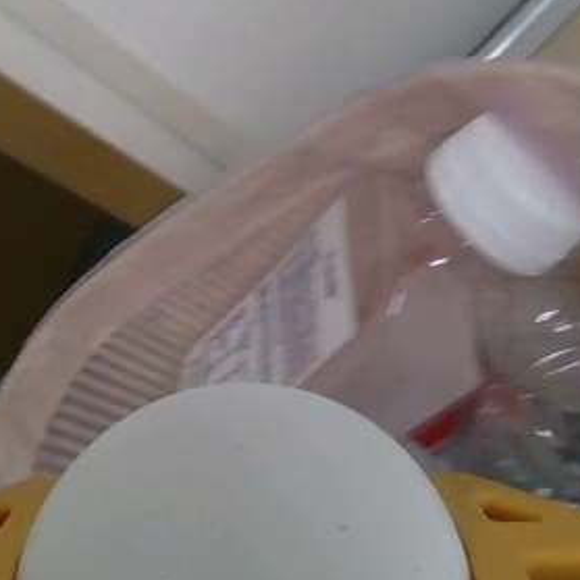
Q: Is the right half of the image free of the white cap at (495, 190)?
A) no
B) yes
A: A)
Q: If the white cap at (495, 190) were shoved to the left across the picture, would it head toward the edge or the middle?
A) the middle
B) the edge
A: A)
